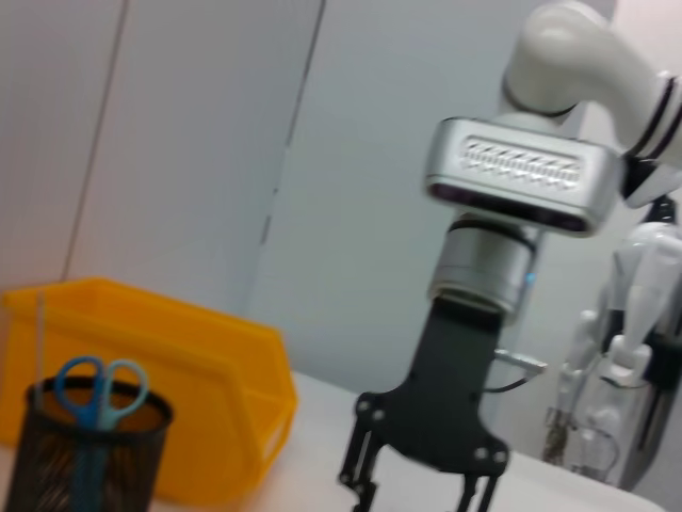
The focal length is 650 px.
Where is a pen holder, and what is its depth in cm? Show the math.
Location: (71, 468)
Edge pixels: (20, 443), (159, 463)
Size in the image = sqrt((159 - 20)**2 + (463 - 443)**2) = 140 px
True size ~ 7.3 cm
Distance from the camera = focal length * true size / size in the image = 650 * 7.3 / 140 = 33.9 cm
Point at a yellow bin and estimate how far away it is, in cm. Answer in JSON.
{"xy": [218, 365], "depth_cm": 45.9}
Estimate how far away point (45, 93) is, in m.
0.49
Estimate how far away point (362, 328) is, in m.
0.94
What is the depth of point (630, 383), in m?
1.73
